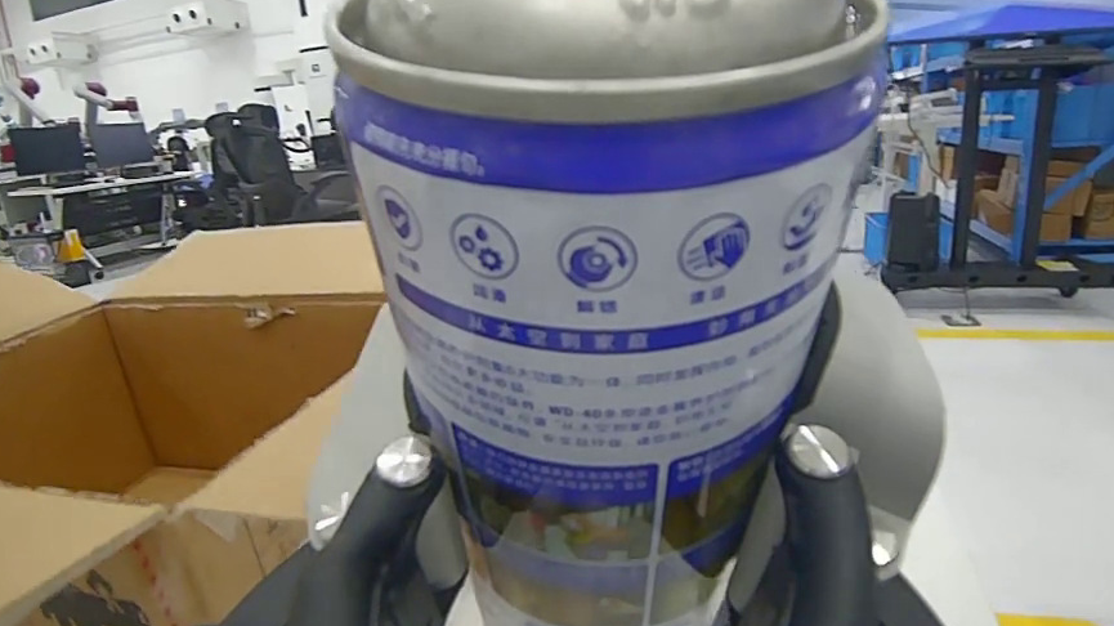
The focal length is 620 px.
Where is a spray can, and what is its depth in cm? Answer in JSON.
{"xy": [605, 117], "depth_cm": 5.2}
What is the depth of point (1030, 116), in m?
2.349
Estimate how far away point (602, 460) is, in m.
0.077
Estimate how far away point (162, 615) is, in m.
0.239
